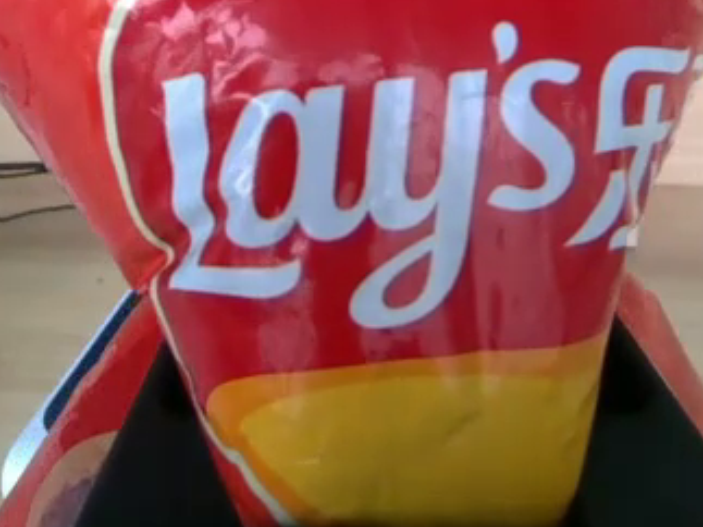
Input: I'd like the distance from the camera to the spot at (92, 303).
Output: ~339 mm
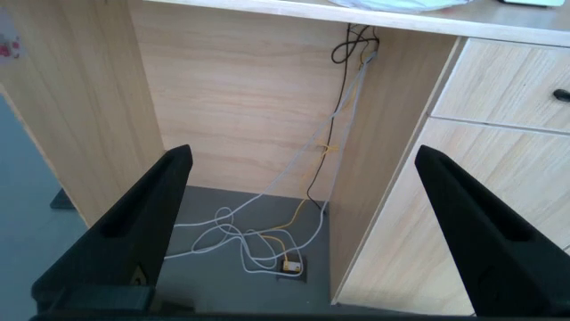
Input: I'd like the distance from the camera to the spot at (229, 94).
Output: ~1024 mm
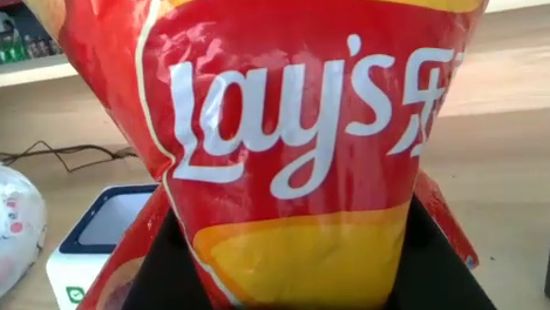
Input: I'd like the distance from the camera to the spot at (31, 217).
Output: ~392 mm
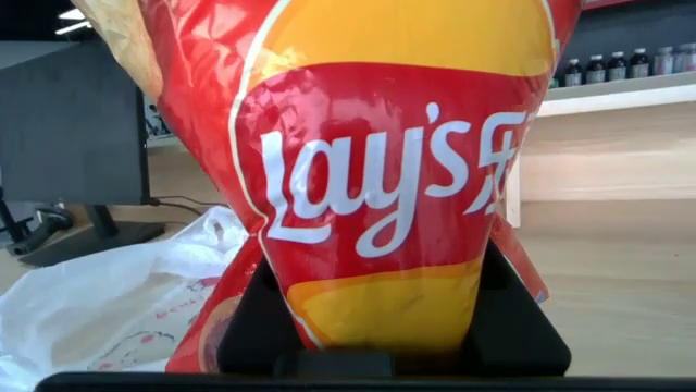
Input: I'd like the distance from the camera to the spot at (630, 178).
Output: ~476 mm
